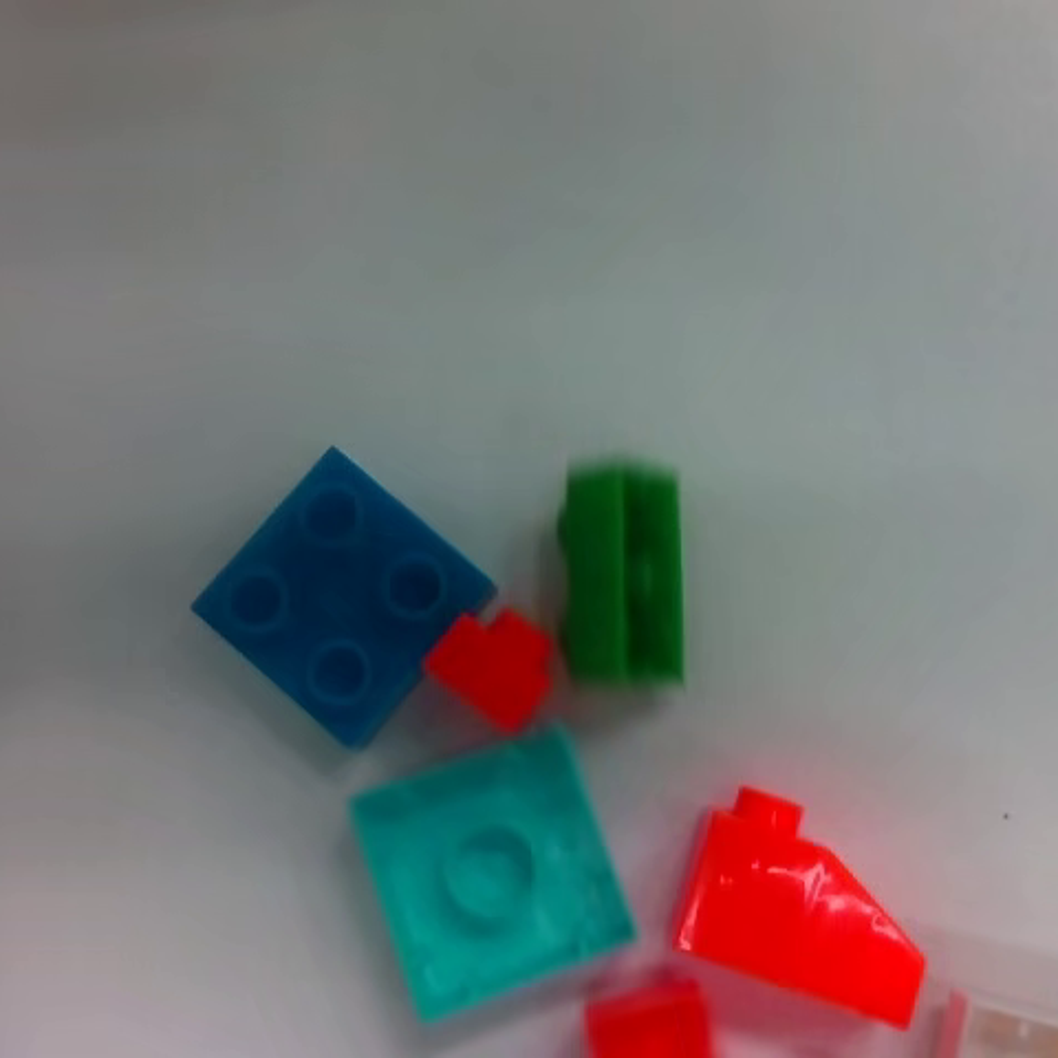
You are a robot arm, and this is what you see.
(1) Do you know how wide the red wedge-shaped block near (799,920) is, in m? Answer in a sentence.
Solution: To grasp the red wedge-shaped block near (799,920), the gripper must open about 0.019 metres.
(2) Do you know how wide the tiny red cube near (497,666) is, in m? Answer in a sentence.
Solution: To grasp the tiny red cube near (497,666), the gripper must open about 0.016 metres.
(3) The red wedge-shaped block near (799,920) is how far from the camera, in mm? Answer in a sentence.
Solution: From where the picture was taken, the red wedge-shaped block near (799,920) is about 174 millimetres away.
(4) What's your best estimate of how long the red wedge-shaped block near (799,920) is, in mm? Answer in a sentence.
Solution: The longest side of the red wedge-shaped block near (799,920) is approximately 30 millimetres.
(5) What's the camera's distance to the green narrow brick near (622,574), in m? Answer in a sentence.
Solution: Relative to the camera, the green narrow brick near (622,574) sits at a depth of 0.182 metres.
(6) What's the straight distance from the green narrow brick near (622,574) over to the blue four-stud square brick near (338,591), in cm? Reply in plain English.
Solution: Straight-line distance, the green narrow brick near (622,574) to the blue four-stud square brick near (338,591): 4.0 centimetres.
